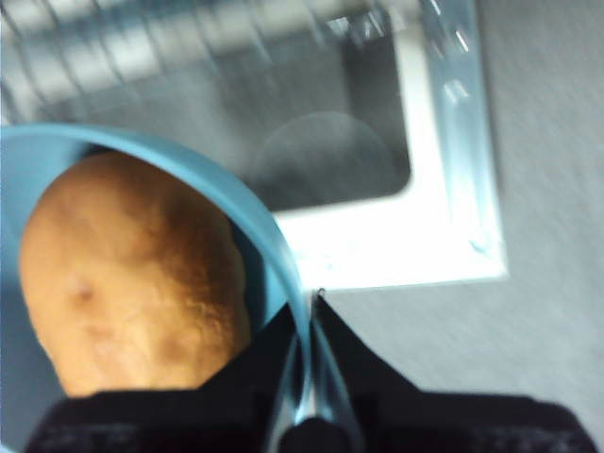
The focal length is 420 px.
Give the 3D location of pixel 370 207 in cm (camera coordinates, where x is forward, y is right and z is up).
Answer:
(21.5, 3.1, 0.9)

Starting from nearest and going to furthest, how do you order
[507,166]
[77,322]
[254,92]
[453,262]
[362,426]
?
1. [362,426]
2. [77,322]
3. [453,262]
4. [507,166]
5. [254,92]

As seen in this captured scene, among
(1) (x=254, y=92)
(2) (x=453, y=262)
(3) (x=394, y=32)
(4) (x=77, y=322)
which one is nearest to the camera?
(4) (x=77, y=322)

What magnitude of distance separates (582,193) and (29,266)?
24.7cm

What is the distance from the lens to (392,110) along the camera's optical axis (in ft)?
0.783

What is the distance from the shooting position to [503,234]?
0.242m

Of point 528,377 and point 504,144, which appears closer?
point 504,144

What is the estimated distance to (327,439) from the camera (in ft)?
0.232

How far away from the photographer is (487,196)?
19.6cm

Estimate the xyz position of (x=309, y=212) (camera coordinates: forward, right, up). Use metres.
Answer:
(0.226, 0.000, 0.007)

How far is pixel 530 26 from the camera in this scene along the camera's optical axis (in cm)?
20.9

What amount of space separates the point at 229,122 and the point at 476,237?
0.160 meters

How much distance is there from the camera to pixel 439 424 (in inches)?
2.12

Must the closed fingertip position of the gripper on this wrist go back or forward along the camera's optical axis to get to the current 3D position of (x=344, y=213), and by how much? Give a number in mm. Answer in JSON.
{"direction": "forward", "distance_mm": 86}

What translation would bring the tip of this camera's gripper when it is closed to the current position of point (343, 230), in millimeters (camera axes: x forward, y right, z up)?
(89, 18, 23)

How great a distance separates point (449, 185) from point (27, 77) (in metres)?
0.286

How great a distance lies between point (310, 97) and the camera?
0.249m

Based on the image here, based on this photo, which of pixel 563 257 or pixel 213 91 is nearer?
pixel 563 257

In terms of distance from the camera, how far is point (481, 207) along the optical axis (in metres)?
0.198

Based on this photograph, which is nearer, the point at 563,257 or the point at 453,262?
the point at 453,262

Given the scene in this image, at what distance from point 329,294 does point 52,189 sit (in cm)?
19.2

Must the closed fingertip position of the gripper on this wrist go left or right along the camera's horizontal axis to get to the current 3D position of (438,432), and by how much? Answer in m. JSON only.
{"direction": "right", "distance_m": 0.016}

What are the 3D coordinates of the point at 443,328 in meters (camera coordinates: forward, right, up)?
(0.268, 0.084, -0.065)

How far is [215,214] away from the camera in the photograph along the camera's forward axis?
133 millimetres

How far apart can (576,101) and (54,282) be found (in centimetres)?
23.7

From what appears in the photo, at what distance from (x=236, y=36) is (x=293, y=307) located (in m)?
0.198

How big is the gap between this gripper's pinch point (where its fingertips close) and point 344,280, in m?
0.096
